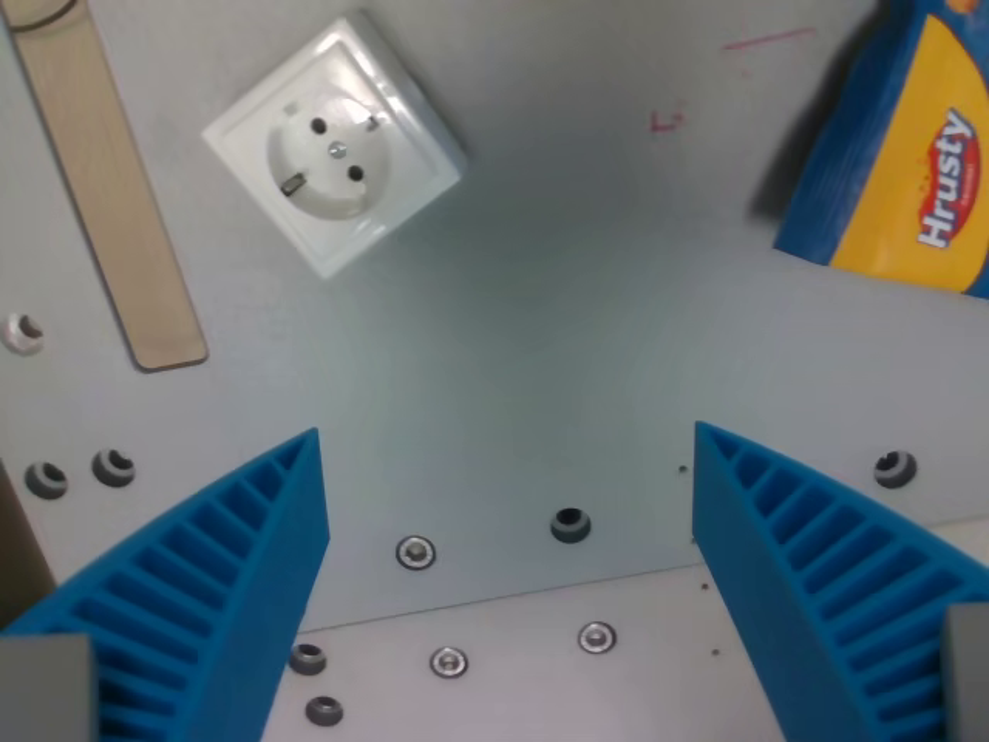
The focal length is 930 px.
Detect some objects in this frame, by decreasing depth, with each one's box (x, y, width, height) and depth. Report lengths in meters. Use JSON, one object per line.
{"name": "wooden strip", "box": [2, 0, 205, 371], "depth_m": 0.339}
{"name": "blue yellow snack bag", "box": [776, 0, 213, 298], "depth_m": 0.325}
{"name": "white power socket", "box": [204, 12, 261, 266], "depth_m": 0.316}

